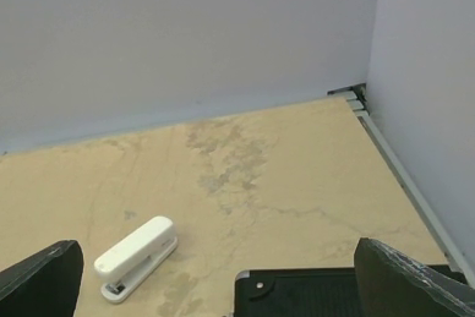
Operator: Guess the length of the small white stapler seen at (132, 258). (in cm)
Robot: 10.5
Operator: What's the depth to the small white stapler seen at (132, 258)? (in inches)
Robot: 19.6
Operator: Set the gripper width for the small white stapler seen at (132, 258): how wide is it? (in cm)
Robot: 4.9
